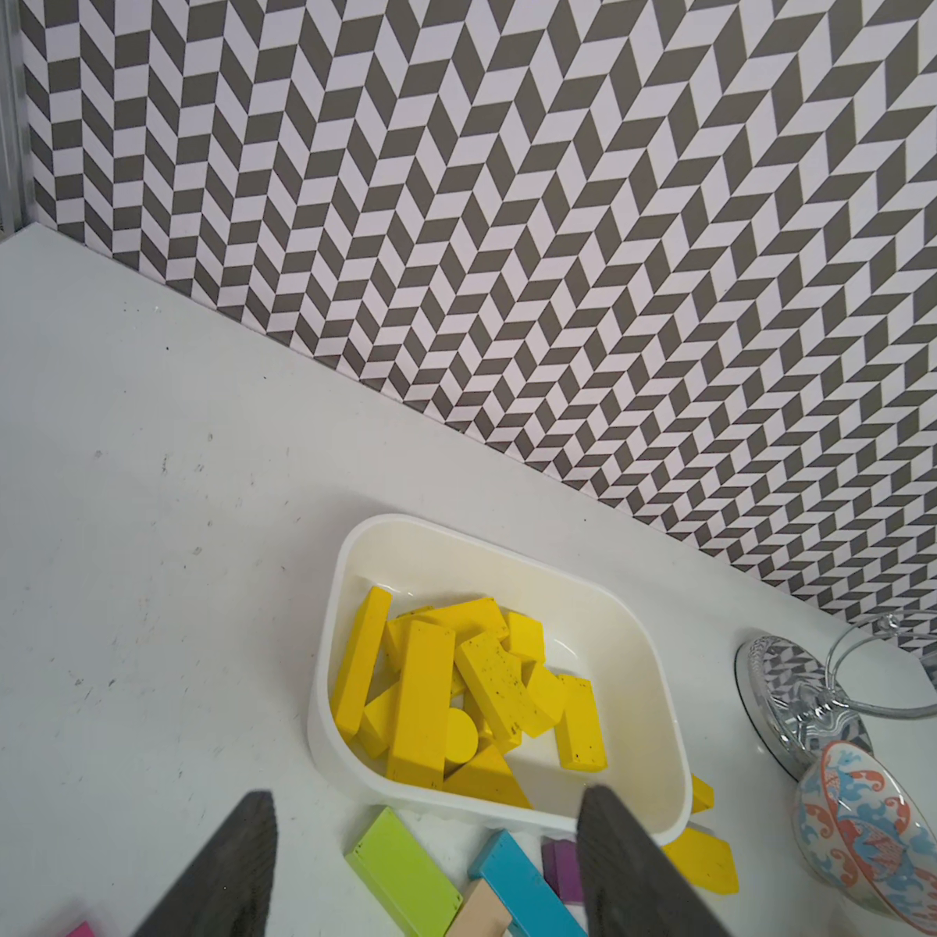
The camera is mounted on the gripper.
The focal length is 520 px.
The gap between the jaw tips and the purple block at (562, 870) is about 29.3 centimeters.
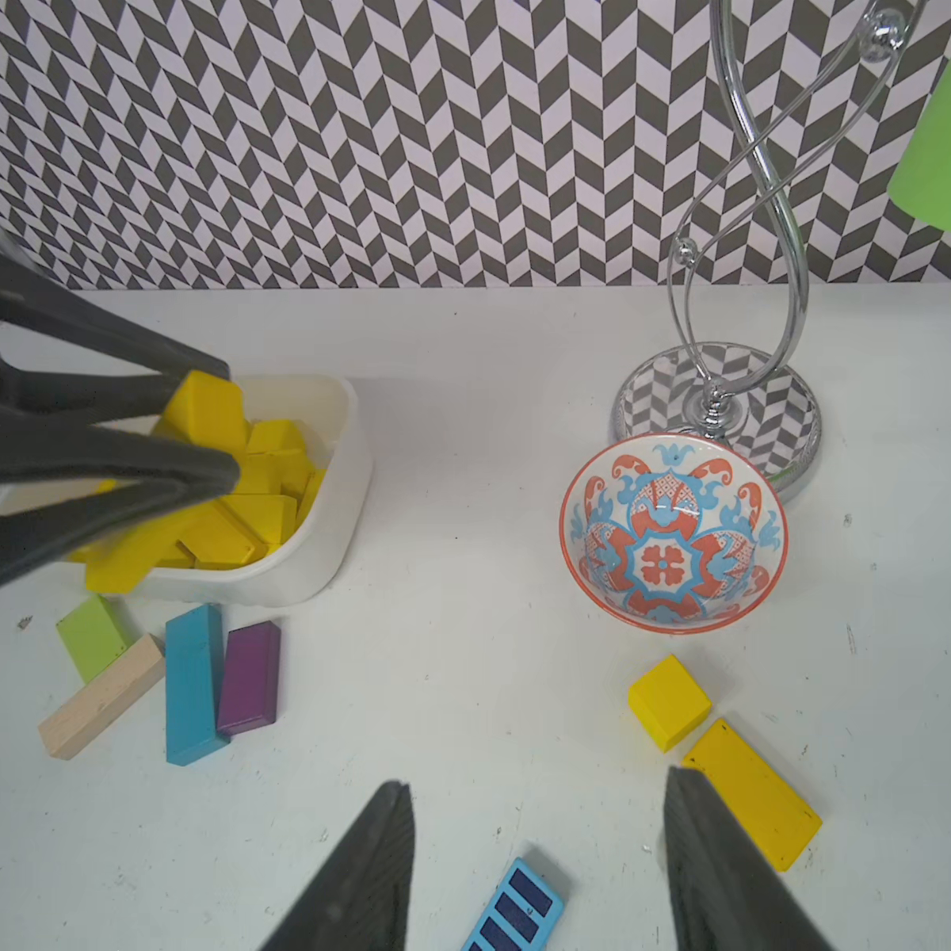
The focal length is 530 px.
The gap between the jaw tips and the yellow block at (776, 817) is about 22.2 centimeters.
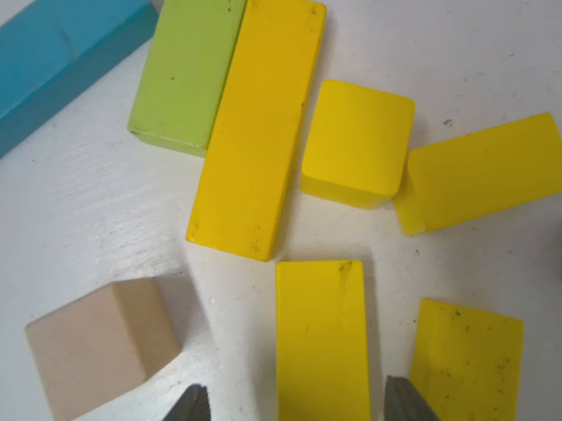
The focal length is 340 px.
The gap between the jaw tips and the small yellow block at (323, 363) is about 2.2 centimeters.
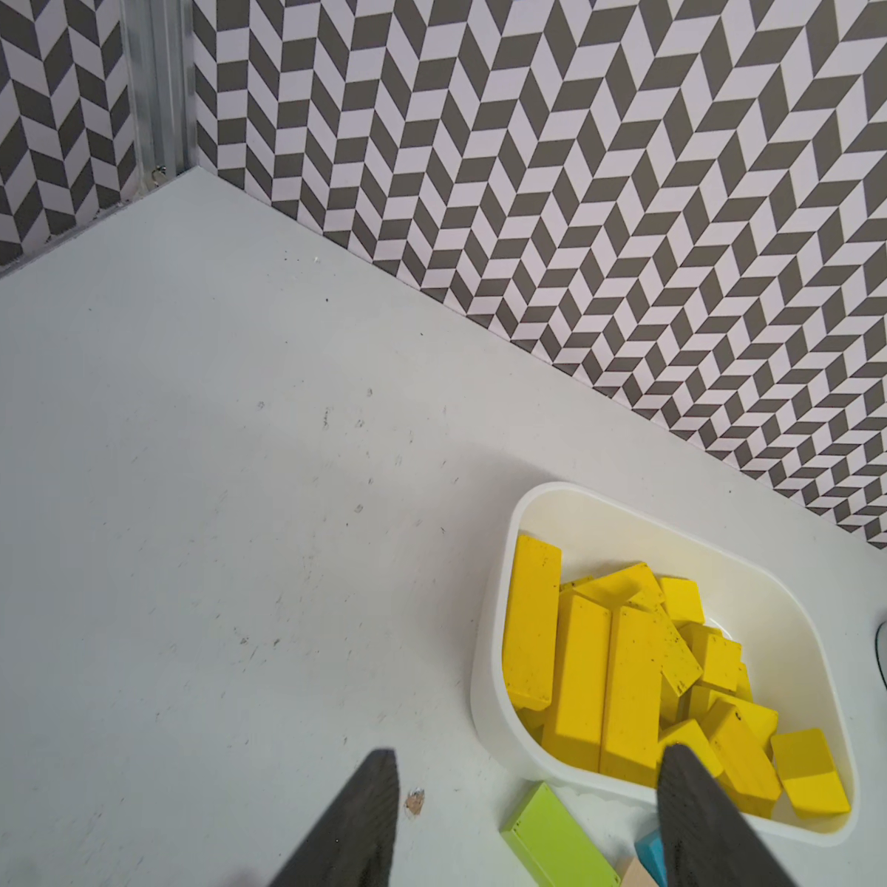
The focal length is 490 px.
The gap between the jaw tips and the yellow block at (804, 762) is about 29.5 centimeters.
